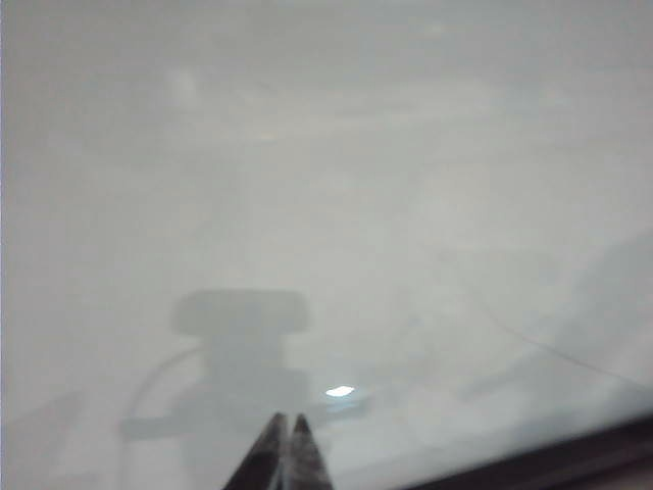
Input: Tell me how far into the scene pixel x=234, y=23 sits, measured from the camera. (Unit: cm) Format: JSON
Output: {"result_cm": 29.8}
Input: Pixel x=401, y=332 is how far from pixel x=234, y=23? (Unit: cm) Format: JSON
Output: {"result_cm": 25.2}
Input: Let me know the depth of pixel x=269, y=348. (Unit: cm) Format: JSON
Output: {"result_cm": 33.9}
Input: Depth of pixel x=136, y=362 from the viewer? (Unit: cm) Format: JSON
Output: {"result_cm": 31.2}
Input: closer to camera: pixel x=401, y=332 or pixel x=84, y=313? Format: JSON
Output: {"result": "pixel x=84, y=313"}
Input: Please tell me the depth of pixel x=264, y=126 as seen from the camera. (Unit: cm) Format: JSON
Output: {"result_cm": 31.1}
